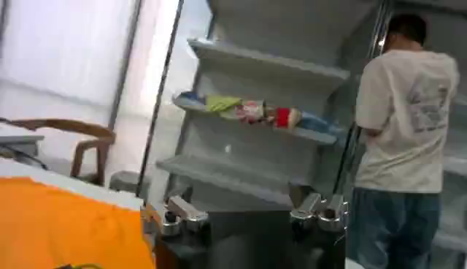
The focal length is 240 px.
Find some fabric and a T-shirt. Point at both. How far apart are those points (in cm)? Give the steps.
Fabric: pixel (395, 218), depth ≈ 97.0 cm
T-shirt: pixel (409, 83), depth ≈ 95.5 cm
Gap in the image plane ≈ 54.3 cm
Depth gap = 97.0 - 95.5 = 1.5 cm
Distance = √(gap in the image plane² + depth gap²) = √(54.3² + 1.5²) = 54.3 cm
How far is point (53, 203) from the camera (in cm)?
47.3
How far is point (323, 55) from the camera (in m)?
1.577
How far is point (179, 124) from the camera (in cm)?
169.0
